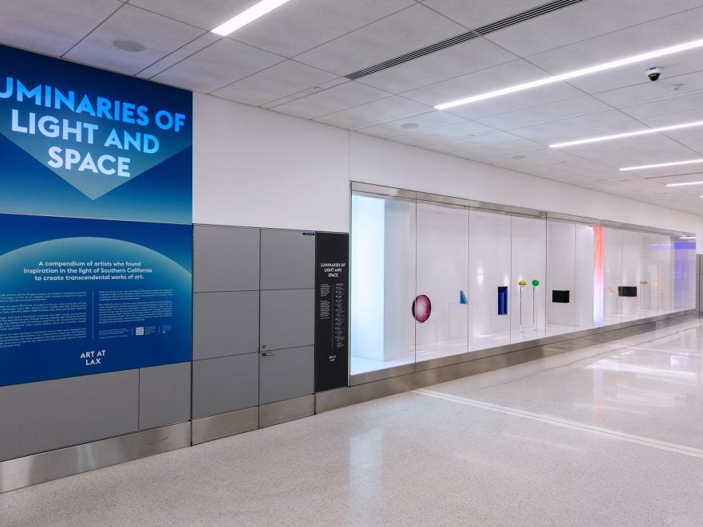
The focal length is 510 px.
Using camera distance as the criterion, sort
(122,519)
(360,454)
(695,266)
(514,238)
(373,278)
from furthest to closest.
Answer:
1. (695,266)
2. (514,238)
3. (373,278)
4. (360,454)
5. (122,519)

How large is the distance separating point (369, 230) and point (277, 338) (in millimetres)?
3337

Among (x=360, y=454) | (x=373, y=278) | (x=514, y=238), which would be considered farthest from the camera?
(x=514, y=238)

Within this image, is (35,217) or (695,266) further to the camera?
(695,266)

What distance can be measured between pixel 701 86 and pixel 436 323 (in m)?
6.13

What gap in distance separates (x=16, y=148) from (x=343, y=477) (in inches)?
169

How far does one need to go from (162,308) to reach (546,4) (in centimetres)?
461

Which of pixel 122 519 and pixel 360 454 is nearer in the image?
pixel 122 519

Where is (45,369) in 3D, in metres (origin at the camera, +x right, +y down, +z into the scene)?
(-2.87, 1.00, 4.72)

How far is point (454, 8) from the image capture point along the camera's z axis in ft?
12.7

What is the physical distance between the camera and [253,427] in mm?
6218

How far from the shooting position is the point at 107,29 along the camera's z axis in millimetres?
4256

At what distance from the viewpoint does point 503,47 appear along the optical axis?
460 cm

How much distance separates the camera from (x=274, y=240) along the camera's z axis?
6.50 metres

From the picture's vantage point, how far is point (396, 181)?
321 inches

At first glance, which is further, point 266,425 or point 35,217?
point 266,425

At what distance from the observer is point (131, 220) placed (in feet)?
17.4

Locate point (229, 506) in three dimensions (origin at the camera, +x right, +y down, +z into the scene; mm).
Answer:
(-1025, 2042, 4243)

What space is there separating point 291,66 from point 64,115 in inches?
88.2

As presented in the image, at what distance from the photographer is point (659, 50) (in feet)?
15.4

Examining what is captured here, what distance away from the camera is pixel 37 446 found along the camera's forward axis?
4.67 m

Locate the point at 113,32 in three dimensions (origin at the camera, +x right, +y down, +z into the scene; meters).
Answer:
(-2.02, -1.97, 4.30)

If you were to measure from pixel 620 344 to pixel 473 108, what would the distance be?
10058 millimetres
